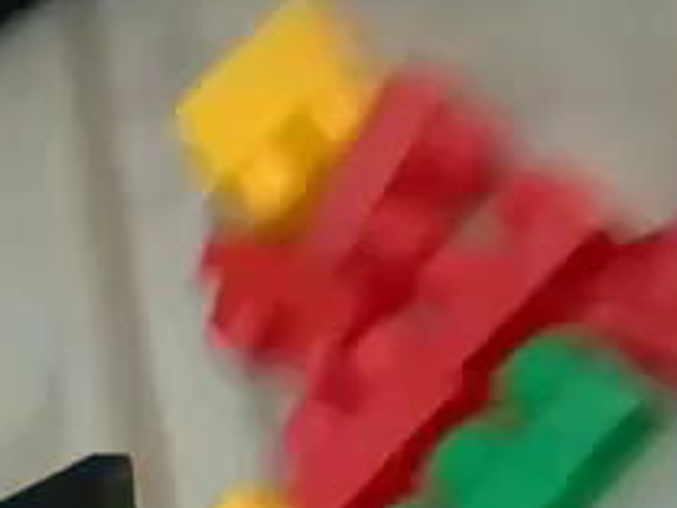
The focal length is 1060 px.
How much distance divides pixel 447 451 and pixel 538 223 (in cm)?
6.9

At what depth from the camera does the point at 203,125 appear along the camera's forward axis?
0.372m

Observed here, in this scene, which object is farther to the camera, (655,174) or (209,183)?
(209,183)

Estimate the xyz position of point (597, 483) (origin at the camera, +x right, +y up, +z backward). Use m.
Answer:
(0.071, -0.063, -0.284)

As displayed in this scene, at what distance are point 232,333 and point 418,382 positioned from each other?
3.06 inches

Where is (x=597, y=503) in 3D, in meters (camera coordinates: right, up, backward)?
(0.073, -0.070, -0.292)

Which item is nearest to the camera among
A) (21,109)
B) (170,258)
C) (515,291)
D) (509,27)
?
(515,291)

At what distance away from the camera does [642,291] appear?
10.91 inches

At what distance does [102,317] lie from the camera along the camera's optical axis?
413mm

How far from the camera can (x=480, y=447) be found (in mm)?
293

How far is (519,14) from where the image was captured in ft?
1.132

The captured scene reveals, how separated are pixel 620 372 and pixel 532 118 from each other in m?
0.093

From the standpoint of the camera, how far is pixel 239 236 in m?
0.363

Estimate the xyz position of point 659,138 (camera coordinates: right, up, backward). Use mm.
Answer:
(94, 34, -310)

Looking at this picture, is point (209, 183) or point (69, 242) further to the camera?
point (69, 242)

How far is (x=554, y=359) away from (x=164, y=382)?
0.161 metres

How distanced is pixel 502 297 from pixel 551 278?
0.58 inches

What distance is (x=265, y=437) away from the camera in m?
0.359

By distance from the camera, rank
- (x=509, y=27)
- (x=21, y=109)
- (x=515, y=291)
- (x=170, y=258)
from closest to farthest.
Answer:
(x=515, y=291)
(x=509, y=27)
(x=170, y=258)
(x=21, y=109)

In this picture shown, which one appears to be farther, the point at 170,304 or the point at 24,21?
the point at 24,21

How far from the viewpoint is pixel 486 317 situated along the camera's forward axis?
0.297 meters

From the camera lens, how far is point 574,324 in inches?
11.38

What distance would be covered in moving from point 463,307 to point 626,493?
0.069m
